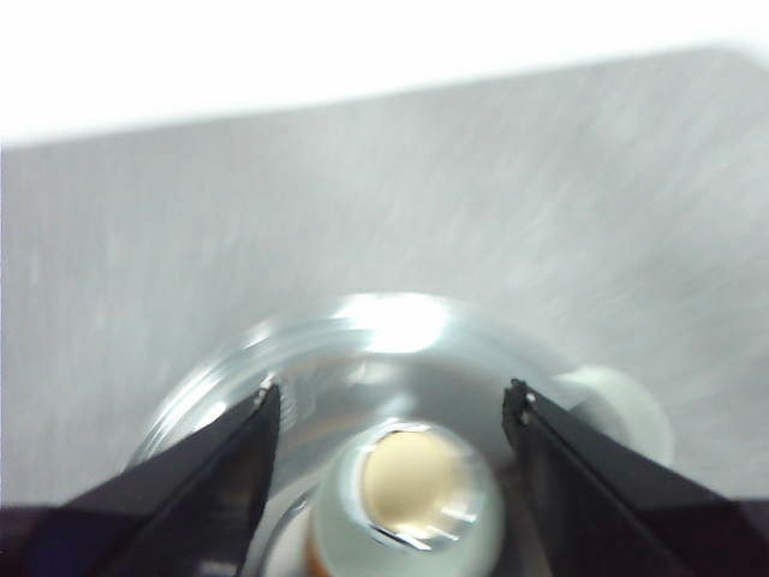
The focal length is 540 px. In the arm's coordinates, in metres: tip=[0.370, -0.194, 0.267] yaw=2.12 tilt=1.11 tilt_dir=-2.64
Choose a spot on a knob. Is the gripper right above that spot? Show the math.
Knob: at (409, 482)
Spot straight below the gripper: (378, 503)
Error right in the image ≈ 0.010 m
Error up in the image ≈ 0.005 m
Image right, in the arm's axes = (cos(yaw), sin(yaw)) = (cos(2.12), sin(2.12)) = (-0.522, 0.853)
Image up, in the arm's axes = (-sin(yaw), cos(yaw)) = (-0.853, -0.522)
Move = error right × image right + error up × image up = 0.010 × (-0.522, 0.853) + 0.005 × (-0.853, -0.522) = (-0.009, 0.006) m
Goal = tip + move = (0.370, -0.194) + (-0.009, 0.006) = (0.361, -0.188) m
Distance to move = √((-0.009)² + 0.006²) = 0.011 m
Lined up (within 0.02 m)? 0.011 < 0.02, so yes
